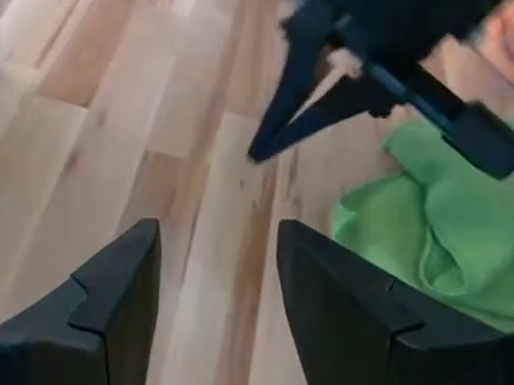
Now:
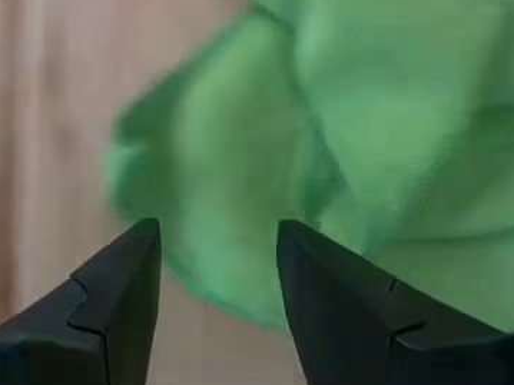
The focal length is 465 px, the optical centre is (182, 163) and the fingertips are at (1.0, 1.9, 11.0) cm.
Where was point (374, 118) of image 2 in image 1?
[471, 236]
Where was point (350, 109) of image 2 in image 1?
[457, 230]
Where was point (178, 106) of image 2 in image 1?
[364, 203]
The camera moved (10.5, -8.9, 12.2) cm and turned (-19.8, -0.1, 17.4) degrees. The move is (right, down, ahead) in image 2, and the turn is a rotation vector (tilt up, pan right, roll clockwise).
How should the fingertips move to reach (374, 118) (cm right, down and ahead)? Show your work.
Match in image 1: (471, 236)
Lens distortion: small
Without the rotation = (471, 236) rotated by (19.8, 0.1, -17.4) degrees = (467, -19)
Disparity in y = -19 - 118 = -137 px
Pixels from centre = -19 - 163 = -182 px
Depth = (focal length * move down - pixels from centre * move ahead) / disparity = (465 * (-8.9) - (-182) * 12.2) / (-137) = (-4138.5 - (-2220.4)) / (-137) = -1918.1 / (-137) = 14.0 cm
Right of the camera = (x - centre x) * depth / focal length = (374 - 182) * 14.0 / 465 = 5.8 cm
Down from the camera = (y - centre y) * depth / focal length = (118 - 163) * 14.0 / 465 = -1.4 cm
Offset = (right, down, depth) - fingertips = (5.8, -1.4, 14.0) - (1.0, 1.9, 11.0) = (4.8, -3.3, 3.0) cm
Would the fingertips close on that exact spot? no
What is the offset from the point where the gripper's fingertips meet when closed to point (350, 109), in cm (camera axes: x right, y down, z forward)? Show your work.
Match in image 1: (457, 230)
Lens distortion: small
Without the rotation = (457, 230) rotated by (19.8, 0.1, -17.4) degrees = (452, -20)
Disparity in y = -20 - 109 = -129 px
Pixels from centre = -20 - 163 = -183 px
Depth = (focal length * move down - pixels from centre * move ahead) / disparity = (465 * (-8.9) - (-183) * 12.2) / (-129) = (-4138.5 - (-2232.6)) / (-129) = -1905.9 / (-129) = 14.8 cm
Right of the camera = (x - centre x) * depth / focal length = (350 - 182) * 14.8 / 465 = 5.3 cm
Down from the camera = (y - centre y) * depth / focal length = (109 - 163) * 14.8 / 465 = -1.7 cm
Offset = (right, down, depth) - fingertips = (5.3, -1.7, 14.8) - (1.0, 1.9, 11.0) = (4.3, -3.6, 3.8) cm
Would the fingertips close on that exact spot? no
